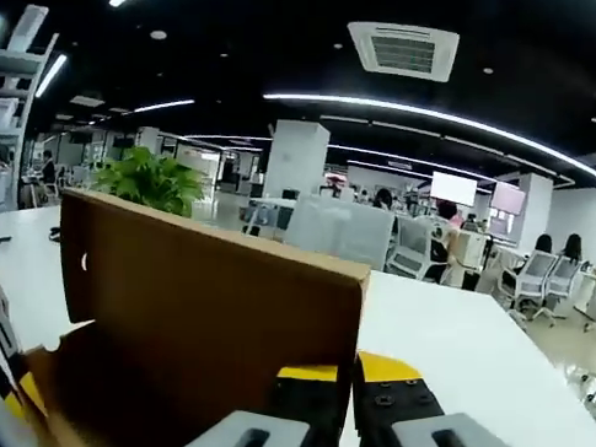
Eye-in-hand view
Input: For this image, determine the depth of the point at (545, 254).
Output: 163 centimetres or so.
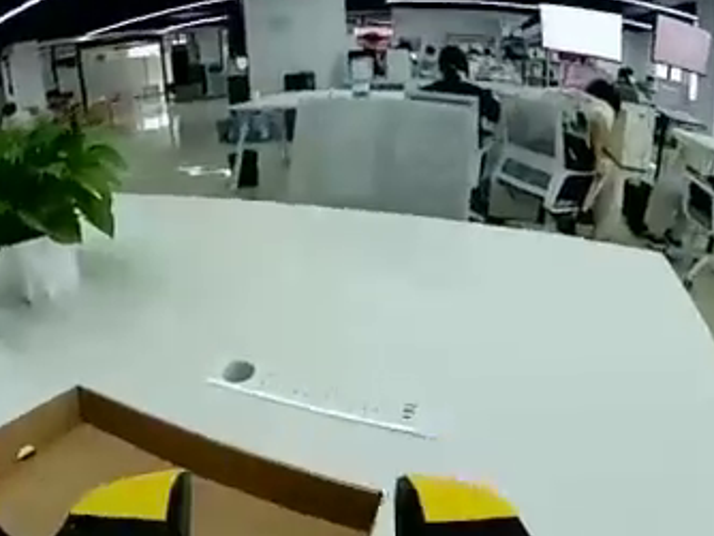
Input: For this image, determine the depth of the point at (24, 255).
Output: 60 centimetres or so.
